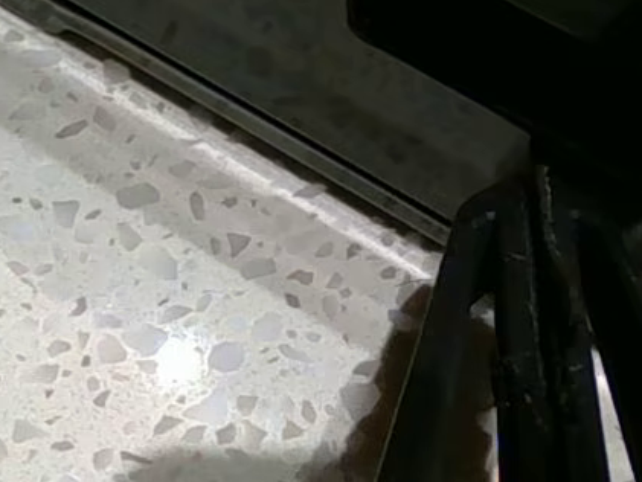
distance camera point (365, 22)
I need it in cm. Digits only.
12.3
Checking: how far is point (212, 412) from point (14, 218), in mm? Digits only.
44
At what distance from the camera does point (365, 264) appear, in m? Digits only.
0.156
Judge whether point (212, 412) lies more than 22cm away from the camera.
nope
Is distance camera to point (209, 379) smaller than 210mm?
yep
